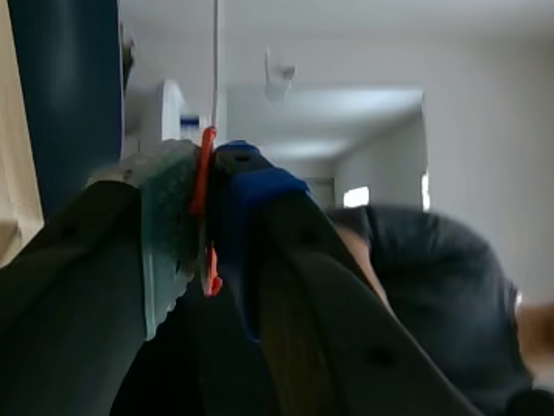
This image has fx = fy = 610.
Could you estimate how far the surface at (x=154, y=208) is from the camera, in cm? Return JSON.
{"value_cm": 10.7}

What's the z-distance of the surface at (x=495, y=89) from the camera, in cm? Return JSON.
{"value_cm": 268.9}

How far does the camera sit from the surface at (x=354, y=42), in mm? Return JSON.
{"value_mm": 2669}

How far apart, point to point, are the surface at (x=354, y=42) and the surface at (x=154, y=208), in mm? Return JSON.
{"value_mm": 2690}

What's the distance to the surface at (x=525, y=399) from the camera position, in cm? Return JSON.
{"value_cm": 102.1}

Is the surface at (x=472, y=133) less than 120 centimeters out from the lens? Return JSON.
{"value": false}

